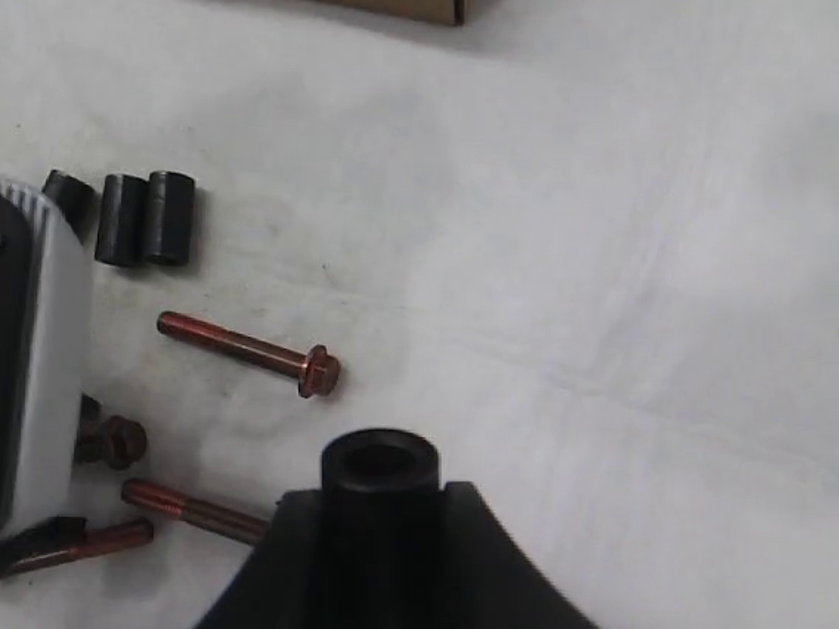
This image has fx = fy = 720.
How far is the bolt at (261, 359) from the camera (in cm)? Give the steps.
True size ≈ 6.6 cm
Edges: (177, 340), (338, 377)
Apparent size = √((338 - 177)² + (377 - 340)²) = 165 px
Distance = focal length × true size / apparent size = 720 × 6.6 / 165 = 28.8 cm
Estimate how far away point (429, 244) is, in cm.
27.5
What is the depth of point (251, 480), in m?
0.281
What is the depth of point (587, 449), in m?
0.260
